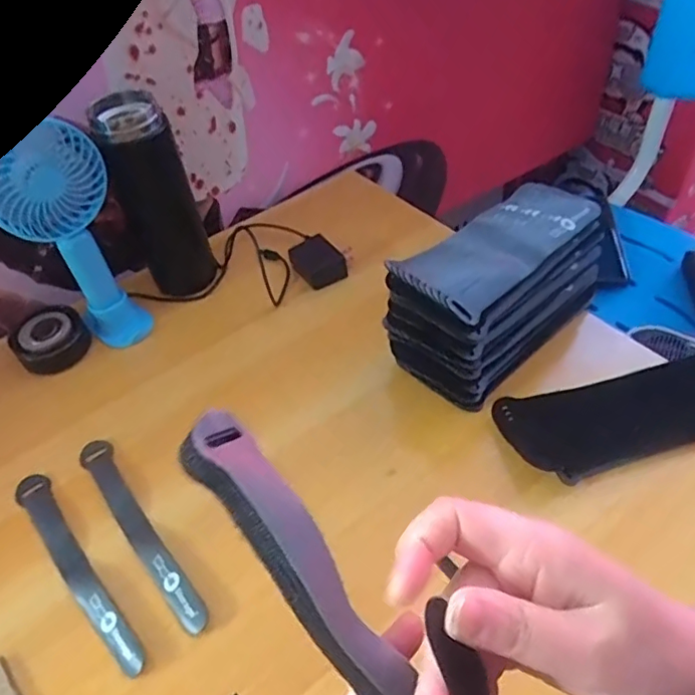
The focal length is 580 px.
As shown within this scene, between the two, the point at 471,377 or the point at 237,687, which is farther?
the point at 471,377

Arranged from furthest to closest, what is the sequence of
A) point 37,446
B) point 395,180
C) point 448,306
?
point 395,180 → point 37,446 → point 448,306

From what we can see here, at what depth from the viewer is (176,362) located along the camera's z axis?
1.972ft

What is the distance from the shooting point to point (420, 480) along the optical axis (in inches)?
18.14

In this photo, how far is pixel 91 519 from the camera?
46.5 centimetres

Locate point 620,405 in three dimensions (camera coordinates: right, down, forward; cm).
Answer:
(23.0, 4.9, 48.9)

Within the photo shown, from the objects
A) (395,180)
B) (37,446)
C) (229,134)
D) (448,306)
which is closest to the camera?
(448,306)

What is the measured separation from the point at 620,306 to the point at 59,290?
0.684 meters

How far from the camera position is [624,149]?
4.450ft

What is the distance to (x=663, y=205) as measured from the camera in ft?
4.090

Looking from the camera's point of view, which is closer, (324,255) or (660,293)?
(324,255)

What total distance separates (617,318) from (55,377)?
2.126 feet

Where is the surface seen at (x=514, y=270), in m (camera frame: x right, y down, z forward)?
(0.135, -0.062, 0.468)

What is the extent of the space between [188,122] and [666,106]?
0.746 meters

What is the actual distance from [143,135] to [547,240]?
394 mm

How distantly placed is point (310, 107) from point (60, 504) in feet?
1.983

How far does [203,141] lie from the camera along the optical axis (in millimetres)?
727

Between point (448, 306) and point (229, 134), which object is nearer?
point (448, 306)

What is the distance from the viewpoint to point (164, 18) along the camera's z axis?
25.21 inches

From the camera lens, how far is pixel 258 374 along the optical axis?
56.6 centimetres

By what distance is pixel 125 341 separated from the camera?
2.051 feet

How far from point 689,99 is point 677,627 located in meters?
1.227

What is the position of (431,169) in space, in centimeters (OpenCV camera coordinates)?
(14.7, -31.2, 101.2)
